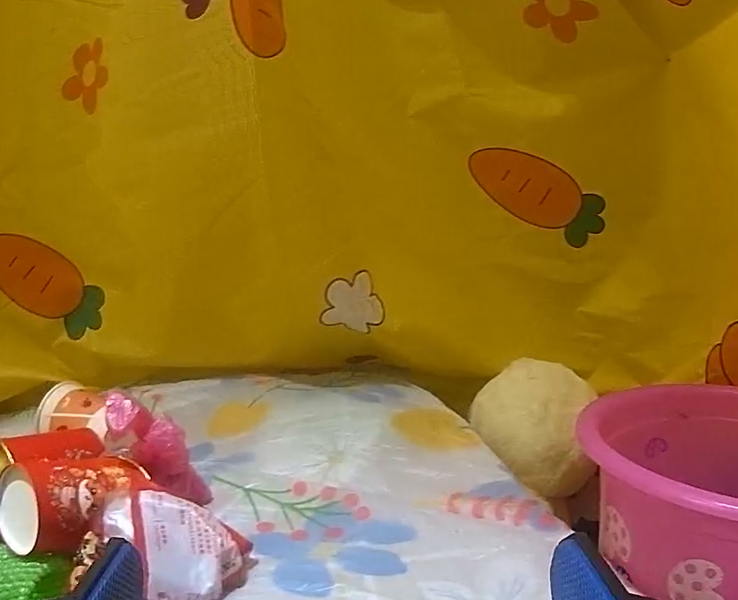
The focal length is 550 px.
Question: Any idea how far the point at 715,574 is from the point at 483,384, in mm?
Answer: Best guess: 393 millimetres.

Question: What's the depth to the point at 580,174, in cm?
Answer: Estimated at 59.1 centimetres.

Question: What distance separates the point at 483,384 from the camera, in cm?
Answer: Close to 59.8 centimetres.

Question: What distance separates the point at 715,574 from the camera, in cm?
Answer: The depth is 20.9 centimetres.

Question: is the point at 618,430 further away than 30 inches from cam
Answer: no

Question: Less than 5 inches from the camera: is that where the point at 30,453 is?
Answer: no

